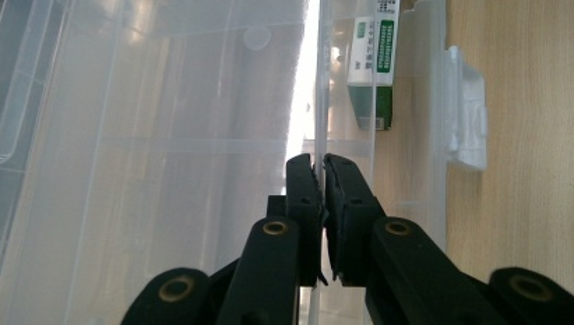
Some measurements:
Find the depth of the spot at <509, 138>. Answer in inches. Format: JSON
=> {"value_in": 9.4}
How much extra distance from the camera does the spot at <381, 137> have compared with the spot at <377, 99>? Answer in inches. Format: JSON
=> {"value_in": 2.6}
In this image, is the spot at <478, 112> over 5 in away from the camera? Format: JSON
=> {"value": true}
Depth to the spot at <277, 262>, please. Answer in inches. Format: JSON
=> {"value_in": 2.4}
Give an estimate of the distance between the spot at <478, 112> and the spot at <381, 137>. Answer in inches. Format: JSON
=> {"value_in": 3.3}
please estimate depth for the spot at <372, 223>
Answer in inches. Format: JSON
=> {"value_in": 3.0}
